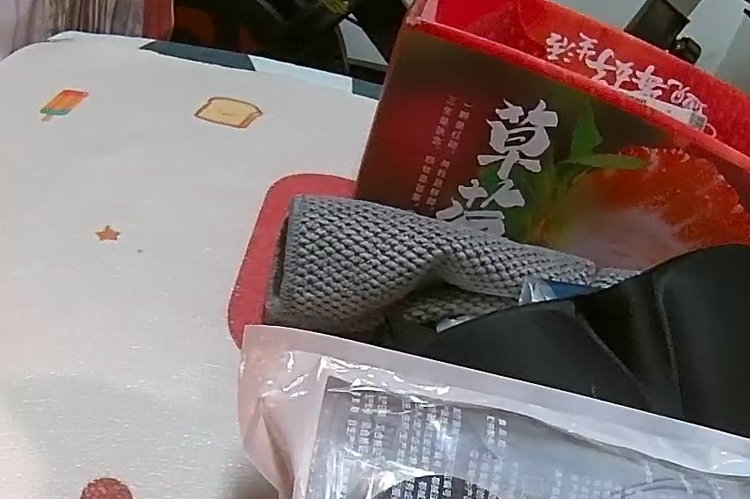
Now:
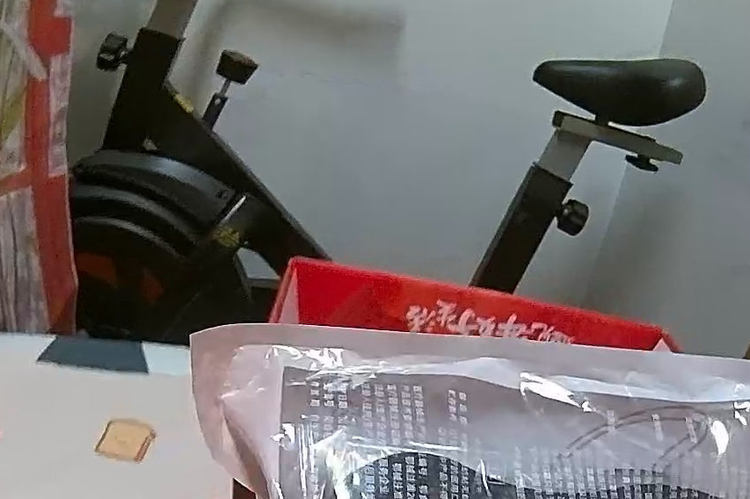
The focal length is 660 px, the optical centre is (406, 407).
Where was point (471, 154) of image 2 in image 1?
out of view
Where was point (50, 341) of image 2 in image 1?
[149, 41]
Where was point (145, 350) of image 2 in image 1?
[252, 59]
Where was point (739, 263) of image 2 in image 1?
out of view
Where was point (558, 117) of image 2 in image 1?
out of view
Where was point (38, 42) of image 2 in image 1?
out of view
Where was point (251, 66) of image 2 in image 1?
out of view
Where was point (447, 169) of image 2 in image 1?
out of view
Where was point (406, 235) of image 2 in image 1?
hidden
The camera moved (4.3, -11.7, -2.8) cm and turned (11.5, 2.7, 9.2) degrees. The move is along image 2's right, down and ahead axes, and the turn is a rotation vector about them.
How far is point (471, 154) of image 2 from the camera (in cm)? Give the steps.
Same point in image 1: out of view, so can't triangulate
Estimated depth ≈ 112.8 cm
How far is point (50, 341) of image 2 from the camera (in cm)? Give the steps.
Same point in image 1: (149, 41)
Lens distortion: too large to triangulate
Estimated depth ≈ 54.7 cm
